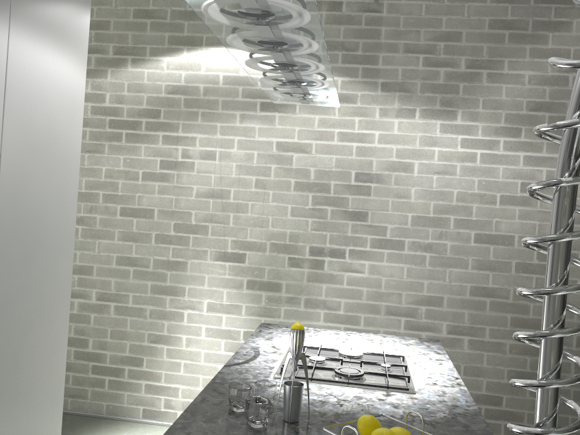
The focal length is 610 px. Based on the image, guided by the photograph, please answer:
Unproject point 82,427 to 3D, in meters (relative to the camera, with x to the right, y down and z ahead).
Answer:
(-1.40, 1.42, 4.12)

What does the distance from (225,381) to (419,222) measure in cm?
227

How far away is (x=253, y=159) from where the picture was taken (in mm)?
4164

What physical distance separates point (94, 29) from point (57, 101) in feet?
5.36

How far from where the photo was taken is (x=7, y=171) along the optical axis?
252 centimetres

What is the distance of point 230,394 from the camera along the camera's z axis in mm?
1826

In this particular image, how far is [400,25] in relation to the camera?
403 cm

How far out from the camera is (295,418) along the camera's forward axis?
5.78ft

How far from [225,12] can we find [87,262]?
3299 mm

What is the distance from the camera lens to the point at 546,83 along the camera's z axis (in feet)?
12.9

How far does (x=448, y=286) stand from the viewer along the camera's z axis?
402 cm

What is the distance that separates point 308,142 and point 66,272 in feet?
5.93

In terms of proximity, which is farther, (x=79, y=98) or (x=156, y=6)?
(x=156, y=6)

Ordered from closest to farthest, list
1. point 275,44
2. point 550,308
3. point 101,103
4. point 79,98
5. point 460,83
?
1. point 550,308
2. point 275,44
3. point 79,98
4. point 460,83
5. point 101,103

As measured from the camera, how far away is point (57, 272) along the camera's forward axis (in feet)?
9.88

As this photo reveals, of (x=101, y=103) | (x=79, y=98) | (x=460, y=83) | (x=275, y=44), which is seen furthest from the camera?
(x=101, y=103)

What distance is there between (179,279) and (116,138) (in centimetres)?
110

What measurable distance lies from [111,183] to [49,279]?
145cm

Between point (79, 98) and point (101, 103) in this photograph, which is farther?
point (101, 103)

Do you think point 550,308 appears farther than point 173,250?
No

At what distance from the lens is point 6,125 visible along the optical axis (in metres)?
2.49

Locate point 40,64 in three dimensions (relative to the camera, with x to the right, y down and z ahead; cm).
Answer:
(-112, -69, 270)

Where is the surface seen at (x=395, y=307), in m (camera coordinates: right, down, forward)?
(0.70, 0.60, 4.07)
